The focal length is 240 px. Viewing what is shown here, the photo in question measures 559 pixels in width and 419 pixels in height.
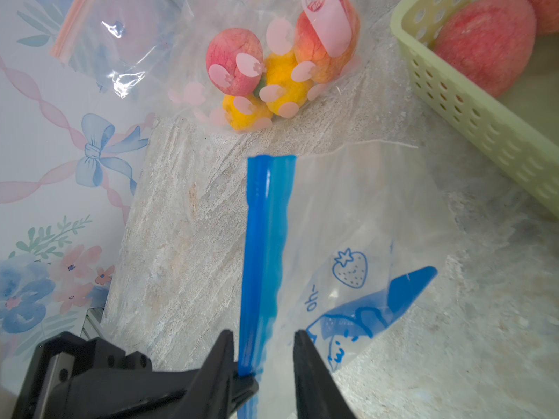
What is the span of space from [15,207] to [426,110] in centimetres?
64.0

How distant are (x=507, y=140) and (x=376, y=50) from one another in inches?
6.87

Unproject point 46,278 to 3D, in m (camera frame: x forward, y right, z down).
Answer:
(0.447, -0.471, 0.130)

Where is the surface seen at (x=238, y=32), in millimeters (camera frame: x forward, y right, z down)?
(213, -38, -151)

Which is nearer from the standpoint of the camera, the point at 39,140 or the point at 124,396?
the point at 124,396

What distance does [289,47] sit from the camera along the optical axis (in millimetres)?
212

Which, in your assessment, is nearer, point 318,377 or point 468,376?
point 318,377

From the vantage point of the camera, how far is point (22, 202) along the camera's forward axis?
39.7cm

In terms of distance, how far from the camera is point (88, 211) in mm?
484

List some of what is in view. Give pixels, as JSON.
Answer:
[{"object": "blue zipper strip", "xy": [266, 236]}]

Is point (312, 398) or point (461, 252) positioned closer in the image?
point (312, 398)

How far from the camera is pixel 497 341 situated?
7.42 inches

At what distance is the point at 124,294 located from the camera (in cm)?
45.1

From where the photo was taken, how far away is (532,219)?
0.625ft

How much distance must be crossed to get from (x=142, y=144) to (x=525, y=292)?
666mm

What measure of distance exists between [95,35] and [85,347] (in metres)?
0.23

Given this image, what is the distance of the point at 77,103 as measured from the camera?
439mm

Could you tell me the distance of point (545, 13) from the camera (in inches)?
6.83
